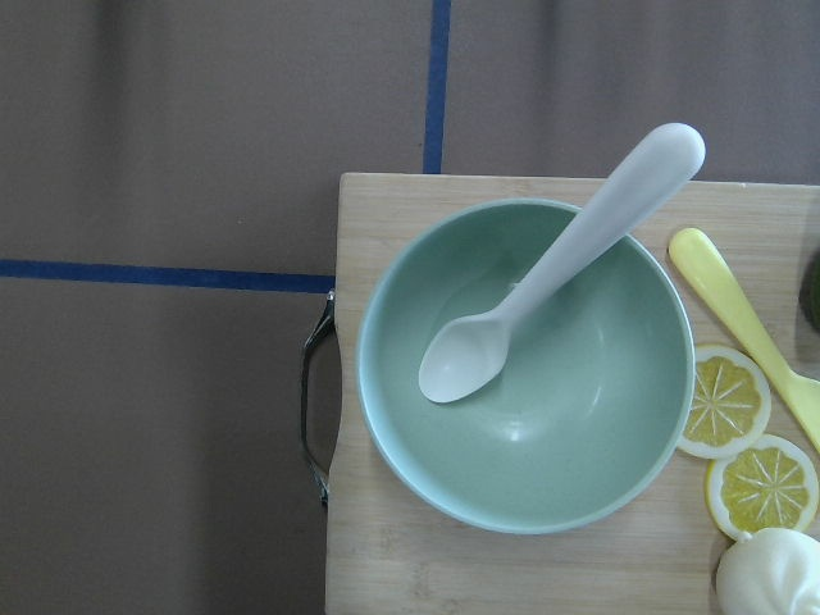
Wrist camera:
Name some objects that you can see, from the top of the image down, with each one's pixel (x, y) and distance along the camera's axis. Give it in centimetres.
1. yellow spoon: [695, 255], 30.7 cm
2. white spoon: [468, 352], 27.9 cm
3. green bowl: [590, 402], 28.0 cm
4. lemon slice: [730, 409], 30.7 cm
5. lemon slice: [770, 483], 30.8 cm
6. wooden tray: [390, 551], 31.7 cm

